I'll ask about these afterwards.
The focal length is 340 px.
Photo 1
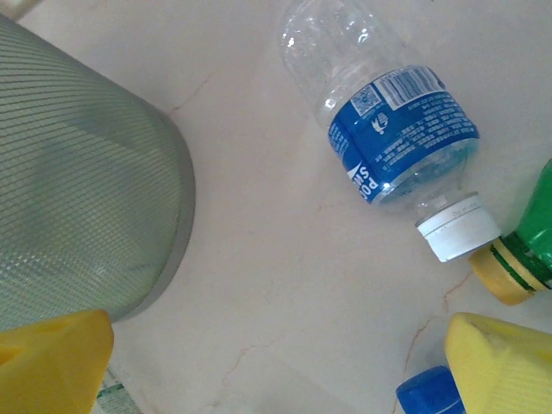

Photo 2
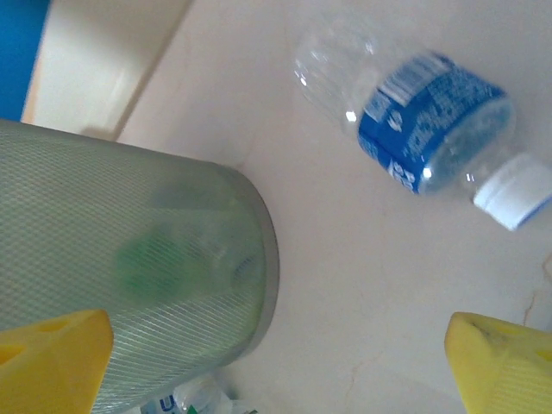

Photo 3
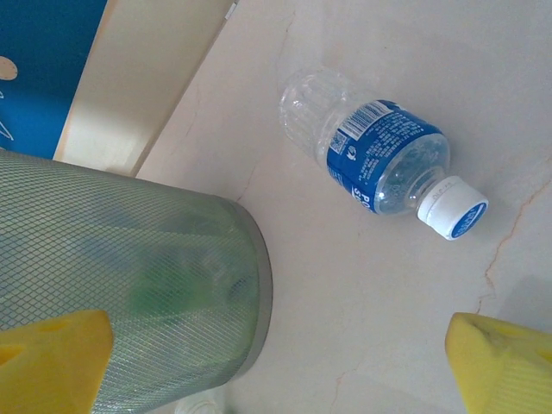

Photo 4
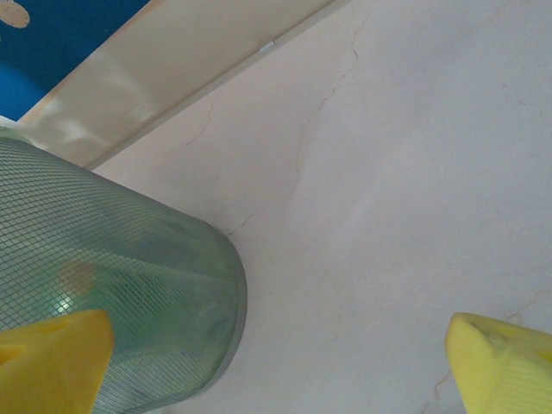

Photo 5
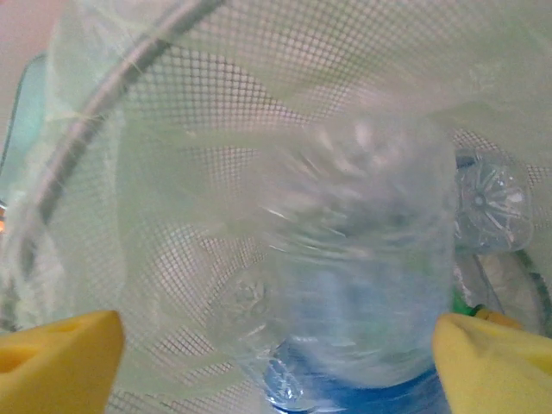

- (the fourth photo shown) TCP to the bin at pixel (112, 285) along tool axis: 4.6 inches
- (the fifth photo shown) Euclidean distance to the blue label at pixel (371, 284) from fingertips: 2.5 inches
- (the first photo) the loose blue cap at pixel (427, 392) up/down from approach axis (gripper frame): 3.0 inches down
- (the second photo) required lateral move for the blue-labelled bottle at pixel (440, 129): Right
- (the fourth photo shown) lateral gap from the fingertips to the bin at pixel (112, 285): 4.6 inches left
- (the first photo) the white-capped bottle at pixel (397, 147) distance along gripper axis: 3.1 inches
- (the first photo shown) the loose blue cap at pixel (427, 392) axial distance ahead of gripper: 1.3 inches
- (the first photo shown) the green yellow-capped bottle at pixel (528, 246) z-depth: 6.0 inches
